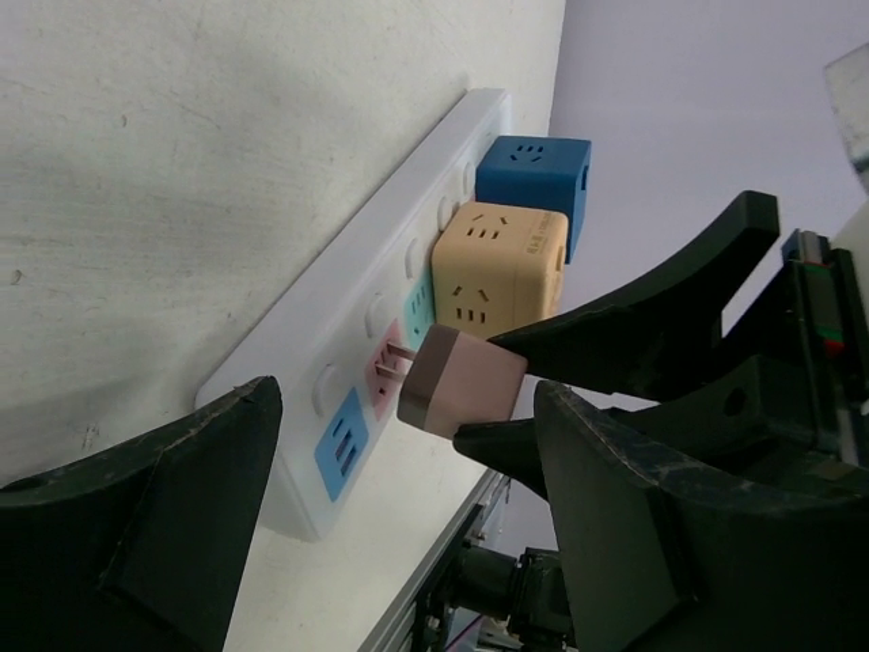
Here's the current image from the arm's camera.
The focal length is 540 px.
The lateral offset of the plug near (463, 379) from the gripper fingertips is 21 mm right.
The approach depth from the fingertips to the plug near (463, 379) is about 39 mm.
